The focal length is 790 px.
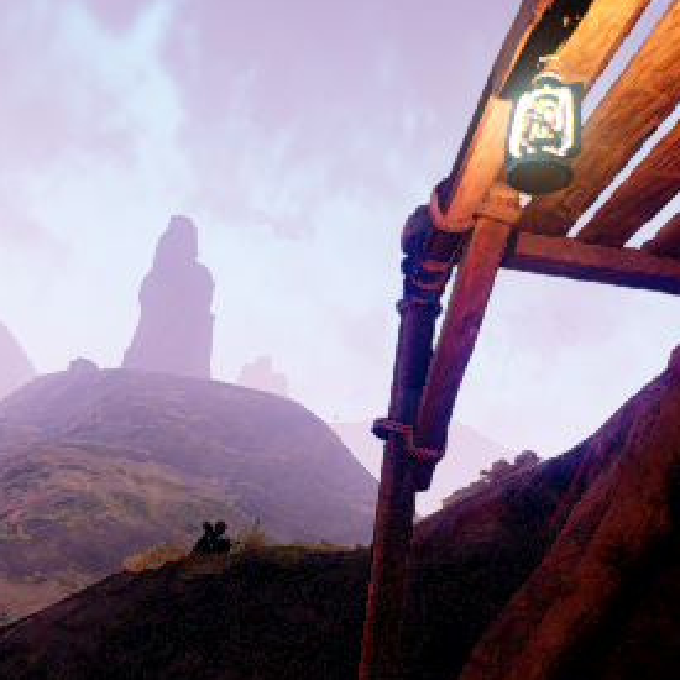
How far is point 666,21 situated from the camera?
345 centimetres

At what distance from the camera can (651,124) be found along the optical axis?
4.10m

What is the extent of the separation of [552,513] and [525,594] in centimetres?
250

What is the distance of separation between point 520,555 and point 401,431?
3263 mm

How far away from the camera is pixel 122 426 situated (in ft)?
236

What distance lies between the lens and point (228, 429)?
7856 centimetres

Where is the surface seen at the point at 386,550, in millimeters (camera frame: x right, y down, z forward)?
(312, 1457, 5272)

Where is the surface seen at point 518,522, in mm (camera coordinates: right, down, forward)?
(1889, 2006, 8386)

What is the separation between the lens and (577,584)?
520cm

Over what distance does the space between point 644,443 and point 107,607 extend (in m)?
5.45

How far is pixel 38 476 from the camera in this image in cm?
5065

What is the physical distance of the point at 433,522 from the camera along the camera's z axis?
9329 millimetres

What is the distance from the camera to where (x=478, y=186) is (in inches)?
164

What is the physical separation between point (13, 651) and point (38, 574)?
1188 inches

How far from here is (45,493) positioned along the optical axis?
45.9 m

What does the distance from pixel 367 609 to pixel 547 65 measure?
139 inches

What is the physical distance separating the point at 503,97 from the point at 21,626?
6.94 meters

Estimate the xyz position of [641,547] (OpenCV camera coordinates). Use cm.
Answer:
(200, 141, 524)
